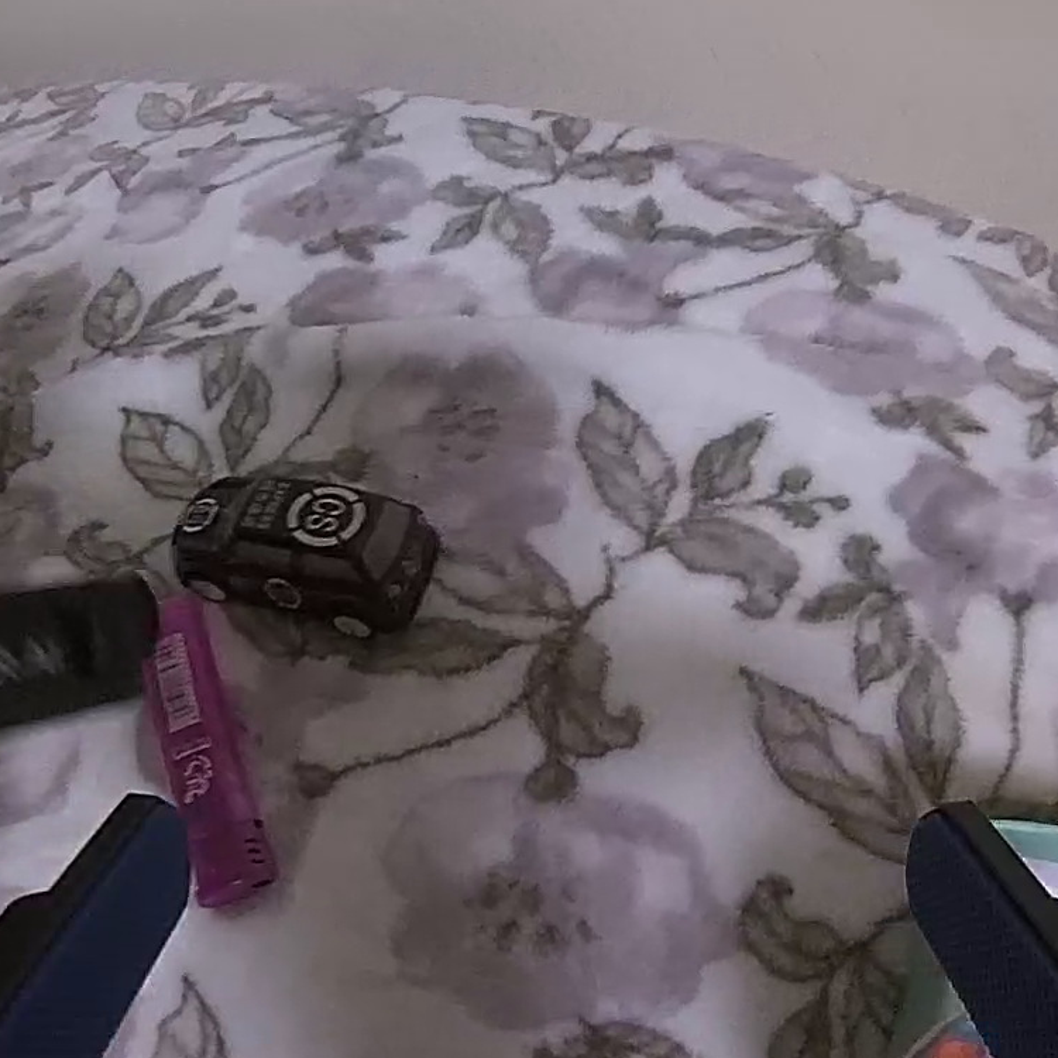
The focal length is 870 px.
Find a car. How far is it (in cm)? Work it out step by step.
Pixel: (305, 548)
Edge pixels: (286, 616), (324, 479)
Size in the image = √((324 - 286)² + (616 - 479)²) = 142 px
True size ≈ 3.6 cm
Distance from the camera = focal length × true size / size in the image = 870 × 3.6 / 142 = 22.1 cm
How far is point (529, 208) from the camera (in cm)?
31.3
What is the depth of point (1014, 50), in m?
0.256
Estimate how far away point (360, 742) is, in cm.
20.0
